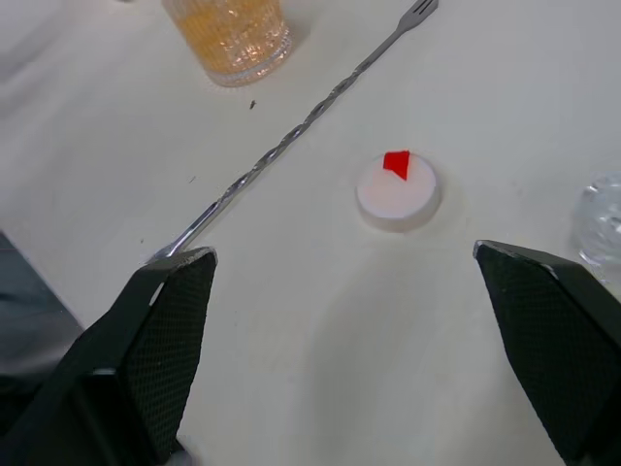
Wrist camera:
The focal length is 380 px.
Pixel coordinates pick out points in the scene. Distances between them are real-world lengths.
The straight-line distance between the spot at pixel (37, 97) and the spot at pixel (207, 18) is 9 inches.
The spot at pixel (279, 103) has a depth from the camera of 10 inches.
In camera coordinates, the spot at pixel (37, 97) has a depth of 14 inches.
